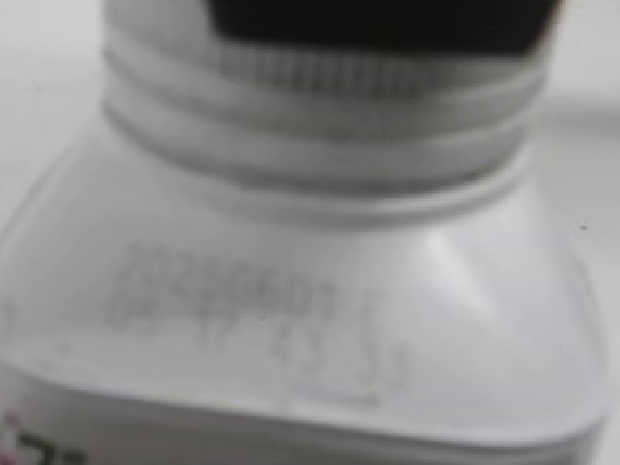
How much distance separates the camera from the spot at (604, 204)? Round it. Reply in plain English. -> The depth of the spot at (604, 204) is 10 inches.
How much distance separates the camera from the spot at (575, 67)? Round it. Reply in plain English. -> The depth of the spot at (575, 67) is 14 inches.
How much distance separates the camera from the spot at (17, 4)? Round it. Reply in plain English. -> The depth of the spot at (17, 4) is 14 inches.
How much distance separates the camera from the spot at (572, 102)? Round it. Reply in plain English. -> The depth of the spot at (572, 102) is 13 inches.
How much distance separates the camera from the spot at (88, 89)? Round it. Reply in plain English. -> The depth of the spot at (88, 89) is 11 inches.
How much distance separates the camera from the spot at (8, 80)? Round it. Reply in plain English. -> The depth of the spot at (8, 80) is 11 inches.
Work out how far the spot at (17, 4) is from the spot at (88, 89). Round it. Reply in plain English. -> Between the spot at (17, 4) and the spot at (88, 89), the distance is 4 inches.
